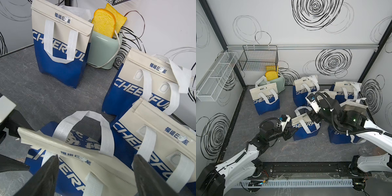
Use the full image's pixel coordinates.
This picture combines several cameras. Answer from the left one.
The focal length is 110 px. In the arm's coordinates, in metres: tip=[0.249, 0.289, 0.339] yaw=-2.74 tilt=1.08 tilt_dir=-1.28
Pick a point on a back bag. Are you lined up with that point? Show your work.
Back bag: at (129, 92)
Where the gripper would land if lowered straight down: (84, 168)
Offset right in the image ≈ 0.145 m
Offset up in the image ≈ 0.212 m
Image right, in the arm's axes = (cos(yaw), sin(yaw)) = (cos(-2.74), sin(-2.74)) = (-0.920, -0.391)
Image up, in the arm's axes = (-sin(yaw), cos(yaw)) = (0.391, -0.920)
Move = offset right · image right + offset up · image up = 0.145 · (-0.920, -0.391) + 0.212 · (0.391, -0.920) = (-0.051, -0.252) m
Target = tip + move = (0.249, 0.289) + (-0.051, -0.252) = (0.198, 0.037) m
Distance to move = √((-0.051)² + (-0.252)²) = 0.257 m
Lined up (within 0.02 m)? 0.257 ≥ 0.02, so no
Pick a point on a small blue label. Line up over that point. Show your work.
Small blue label: at (62, 17)
Where the gripper would land if lowered straight down: (84, 168)
Offset right in the image ≈ -0.099 m
Offset up in the image ≈ 0.374 m
Image right, in the arm's axes = (cos(yaw), sin(yaw)) = (cos(-2.74), sin(-2.74)) = (-0.920, -0.391)
Image up, in the arm's axes = (-sin(yaw), cos(yaw)) = (0.391, -0.920)
Move = offset right · image right + offset up · image up = -0.099 · (-0.920, -0.391) + 0.374 · (0.391, -0.920) = (0.237, -0.305) m
Target = tip + move = (0.249, 0.289) + (0.237, -0.305) = (0.486, -0.016) m
Distance to move = √(0.237² + (-0.305)²) = 0.386 m
Lined up already (within 0.02 m)? 0.386 ≥ 0.02, so no
